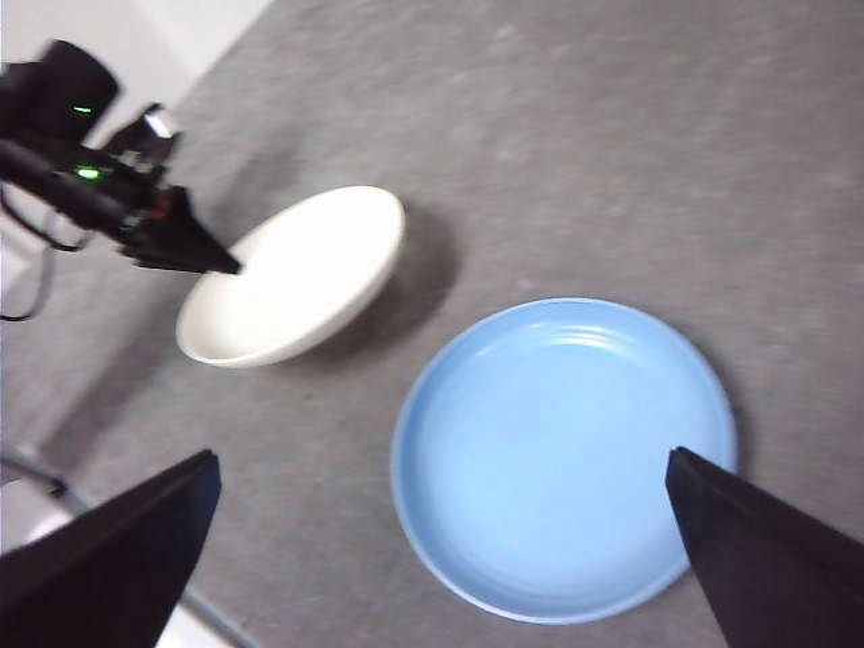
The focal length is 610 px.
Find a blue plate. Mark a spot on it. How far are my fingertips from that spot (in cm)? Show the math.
Where the fingertips would meet: pixel (447, 468), depth ≈ 12.3 cm
Blue plate: pixel (569, 461), depth ≈ 37.0 cm
Ahead = object depth - fingertip depth = 37.0 - 12.3 = 24.7 cm
Right of the fingertips ≈ 7.6 cm
Down from the fingertips ≈ 5.5 cm
Straight-line distance = sqrt(ahead^2 + right^2 + down^2) = sqrt(24.7^2 + 7.6^2 + 5.5^2) = 26.4 cm
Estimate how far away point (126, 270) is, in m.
0.65
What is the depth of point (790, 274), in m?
0.39
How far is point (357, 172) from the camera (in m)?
0.60
